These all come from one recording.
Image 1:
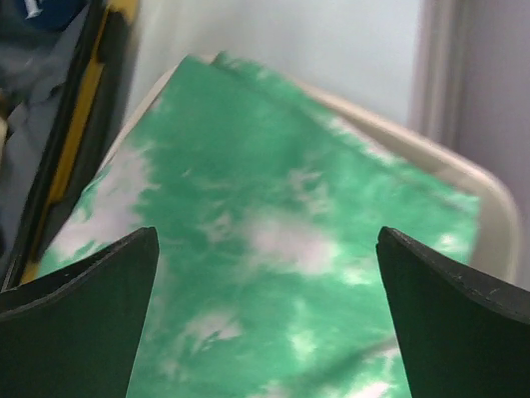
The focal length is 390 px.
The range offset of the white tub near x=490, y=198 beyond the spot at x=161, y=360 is 3.2 inches.
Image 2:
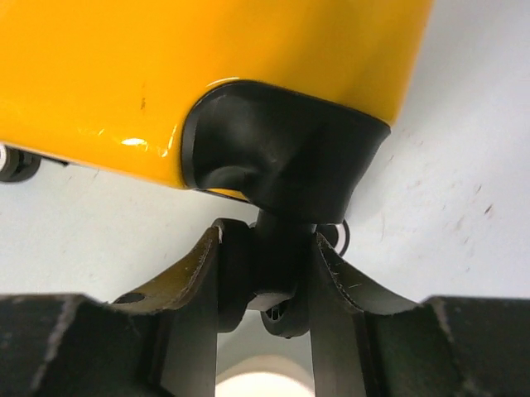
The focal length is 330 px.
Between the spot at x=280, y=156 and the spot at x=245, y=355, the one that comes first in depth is the spot at x=280, y=156.
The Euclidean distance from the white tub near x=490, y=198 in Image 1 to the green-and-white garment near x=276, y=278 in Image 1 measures 8.4 inches.
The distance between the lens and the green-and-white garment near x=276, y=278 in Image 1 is 11.0 inches.
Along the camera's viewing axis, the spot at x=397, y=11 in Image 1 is 17.9 inches out.
